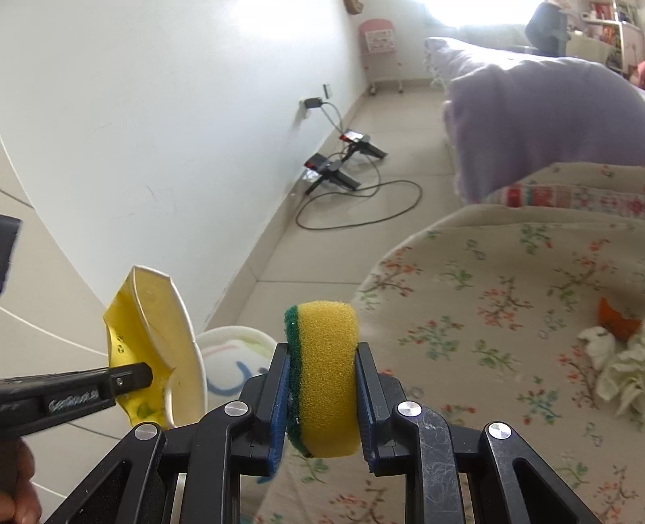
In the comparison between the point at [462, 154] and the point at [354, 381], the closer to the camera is the point at [354, 381].
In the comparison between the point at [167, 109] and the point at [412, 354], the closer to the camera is the point at [412, 354].
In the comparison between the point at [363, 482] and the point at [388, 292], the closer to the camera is the point at [363, 482].
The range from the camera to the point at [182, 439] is 6.2 cm.
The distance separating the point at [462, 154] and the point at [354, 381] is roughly 21.5 cm.
